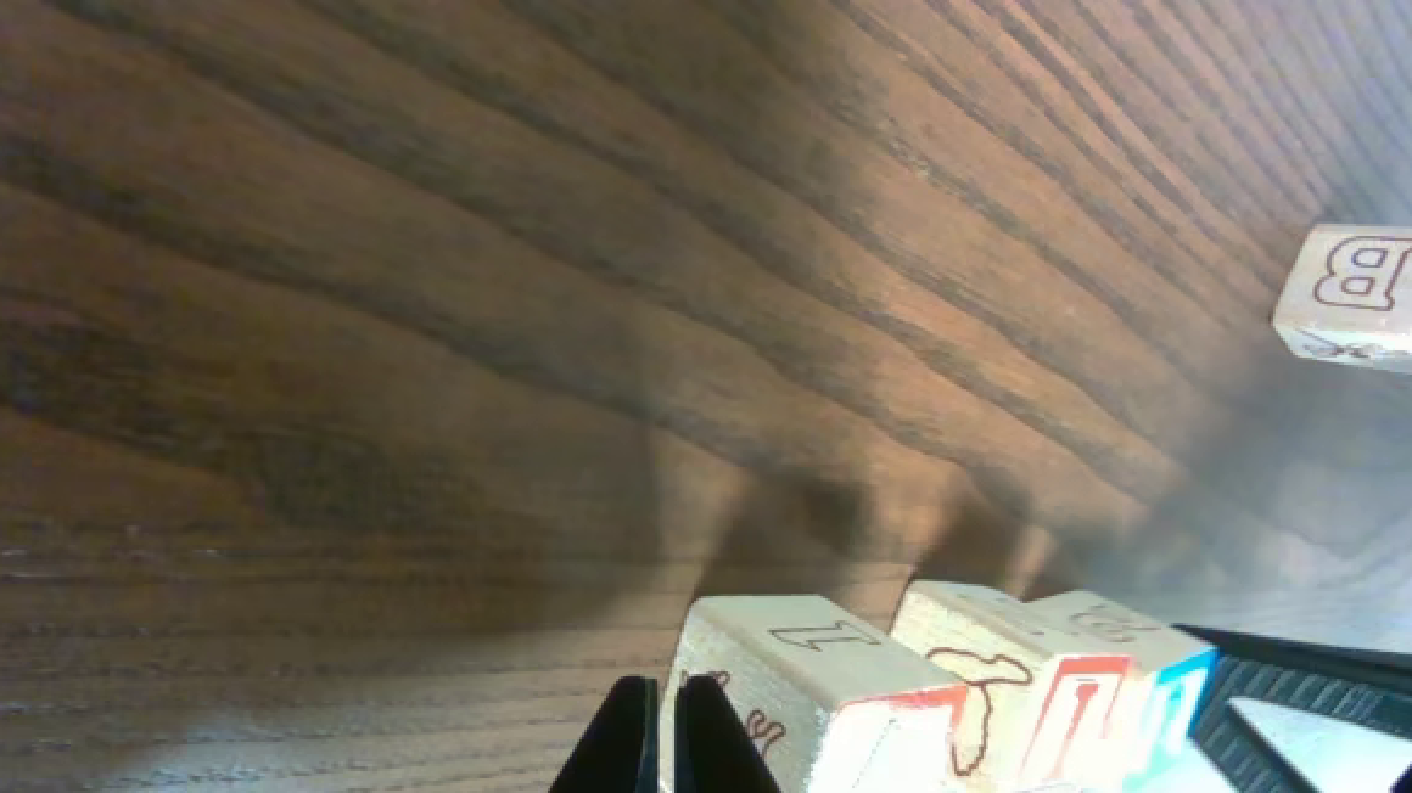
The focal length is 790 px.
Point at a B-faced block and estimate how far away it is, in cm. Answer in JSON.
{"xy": [1357, 290], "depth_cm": 19.9}
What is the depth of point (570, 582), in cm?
10.4
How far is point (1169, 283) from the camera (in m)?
0.17
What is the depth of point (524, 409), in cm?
9.4
